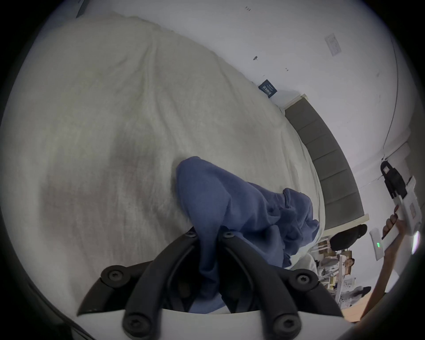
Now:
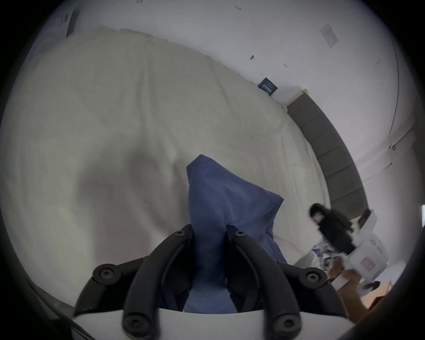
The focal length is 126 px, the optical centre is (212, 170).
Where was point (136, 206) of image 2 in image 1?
[109, 163]
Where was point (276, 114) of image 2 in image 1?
[275, 114]
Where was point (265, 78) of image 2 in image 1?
[266, 80]
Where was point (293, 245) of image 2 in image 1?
hidden
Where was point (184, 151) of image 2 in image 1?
[182, 116]
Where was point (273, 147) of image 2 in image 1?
[273, 140]
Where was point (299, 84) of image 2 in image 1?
[299, 89]
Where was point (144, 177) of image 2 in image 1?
[129, 130]
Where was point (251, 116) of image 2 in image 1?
[252, 106]
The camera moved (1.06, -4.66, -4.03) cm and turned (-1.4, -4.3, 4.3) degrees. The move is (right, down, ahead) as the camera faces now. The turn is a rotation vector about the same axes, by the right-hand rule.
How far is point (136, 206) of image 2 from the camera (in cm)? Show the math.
In image 1: (109, 163)
Lens distortion: too large to triangulate
Depth: about 13.3 cm
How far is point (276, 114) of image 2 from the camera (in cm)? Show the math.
In image 1: (275, 114)
Lens distortion: too large to triangulate
Depth: about 65.4 cm
